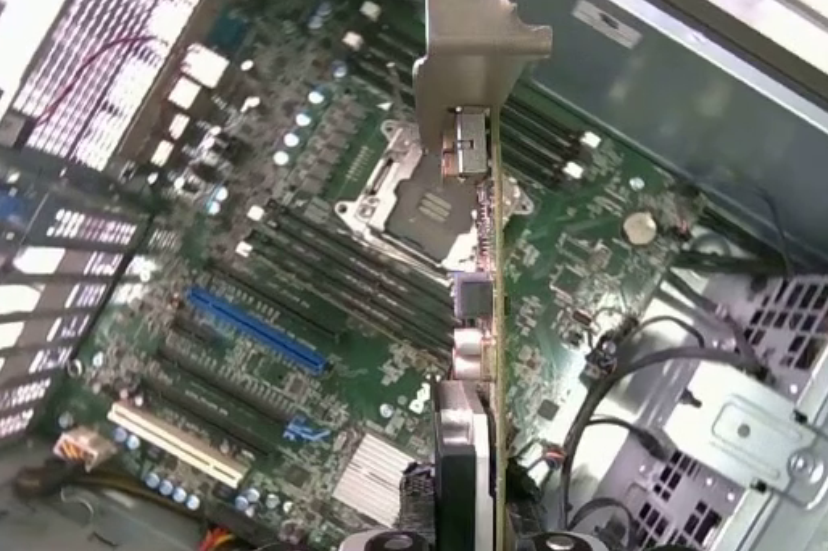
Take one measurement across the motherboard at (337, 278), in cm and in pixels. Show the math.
Real size: about 29.1 cm
Endpoints: (136, 169), (570, 405)
Size in pixels = sqrt((570 - 136)^2 + (405 - 169)^2) = 494 px
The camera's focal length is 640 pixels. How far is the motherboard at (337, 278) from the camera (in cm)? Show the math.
Distance from the camera = focal length * real size / size in pixels = 640 * 29.1 / 494 = 37.7 cm
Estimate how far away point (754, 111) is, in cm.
25.7
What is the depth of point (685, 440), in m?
0.308
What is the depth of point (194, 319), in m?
0.379
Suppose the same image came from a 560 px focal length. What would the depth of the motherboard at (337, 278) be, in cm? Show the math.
Distance from the camera = focal length * real size / size in pixels = 560 * 29.1 / 494 = 33.0 cm
